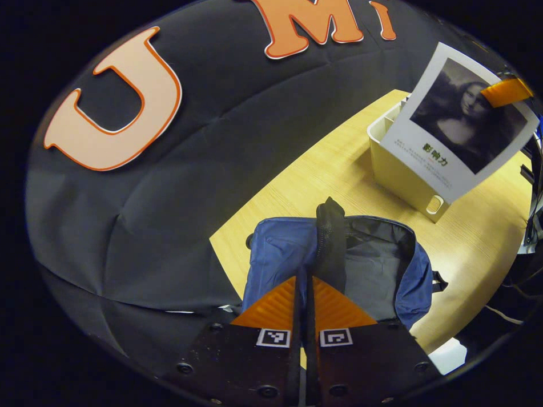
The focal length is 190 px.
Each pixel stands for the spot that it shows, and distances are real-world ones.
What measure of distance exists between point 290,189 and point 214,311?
24.58 inches

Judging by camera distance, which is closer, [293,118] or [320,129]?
[293,118]

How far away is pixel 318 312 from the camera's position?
0.085 metres

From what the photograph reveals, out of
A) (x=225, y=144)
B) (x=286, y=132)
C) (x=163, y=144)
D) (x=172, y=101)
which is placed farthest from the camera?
(x=286, y=132)

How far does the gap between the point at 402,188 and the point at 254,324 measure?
0.440 m

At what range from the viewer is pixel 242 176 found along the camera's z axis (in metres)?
0.541

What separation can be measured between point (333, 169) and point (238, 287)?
0.518m

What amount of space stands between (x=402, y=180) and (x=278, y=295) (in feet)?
1.286

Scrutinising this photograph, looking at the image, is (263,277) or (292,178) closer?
(263,277)

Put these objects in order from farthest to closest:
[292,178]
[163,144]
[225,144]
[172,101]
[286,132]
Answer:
[292,178]
[286,132]
[225,144]
[163,144]
[172,101]

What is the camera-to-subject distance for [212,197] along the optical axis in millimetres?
529

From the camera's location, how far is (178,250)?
0.555 meters

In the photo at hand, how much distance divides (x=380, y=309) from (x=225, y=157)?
542mm

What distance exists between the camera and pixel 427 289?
233mm

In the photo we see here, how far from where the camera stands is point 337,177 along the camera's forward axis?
52.2 centimetres

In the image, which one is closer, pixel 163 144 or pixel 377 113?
pixel 163 144

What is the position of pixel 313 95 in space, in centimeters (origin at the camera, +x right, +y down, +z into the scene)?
(10.6, -35.3, 42.5)

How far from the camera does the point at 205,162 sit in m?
0.433

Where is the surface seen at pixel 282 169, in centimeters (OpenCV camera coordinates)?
(3.8, -13.6, 62.6)

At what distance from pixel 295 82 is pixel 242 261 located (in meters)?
0.599

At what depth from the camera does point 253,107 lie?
37.6cm

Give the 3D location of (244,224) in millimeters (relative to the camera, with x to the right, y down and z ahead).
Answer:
(-94, 80, 608)

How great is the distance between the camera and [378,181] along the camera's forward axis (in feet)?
1.448
